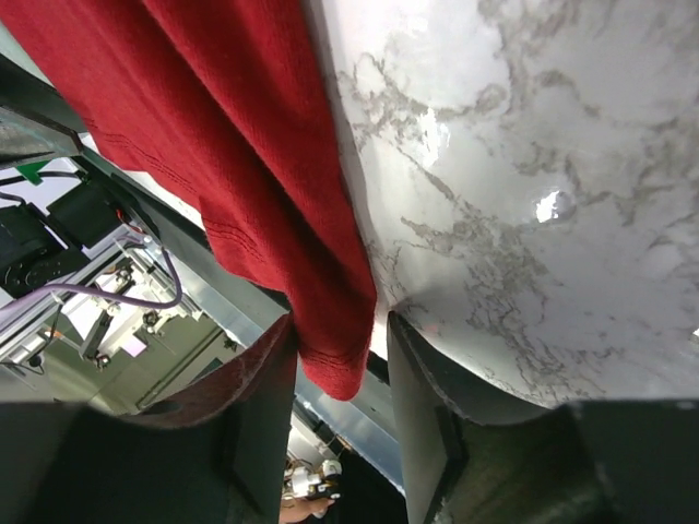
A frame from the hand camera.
For this image, determine the depth of the shirt at [251, 142]. A rough figure will do. Spell it out.
Ninety-eight millimetres.
For this image, determine the depth of the point at [428, 447]. A rough figure will do. Spell it out.
Seventy-three millimetres.
For this image, determine the depth of the point at [141, 382]. A rough figure will do. Spell it out.
Four thousand one hundred fourteen millimetres.
For this image, determine the depth of the point at [533, 454]. A rough figure will do. Spell it out.
Forty millimetres.
For this image, determine the depth of the point at [649, 292]. A rough figure will do. Spell it out.
Sixty-four millimetres.
For this image, determine the depth of the point at [560, 242]. A rough figure will do. Spell it out.
Sixty-nine millimetres.
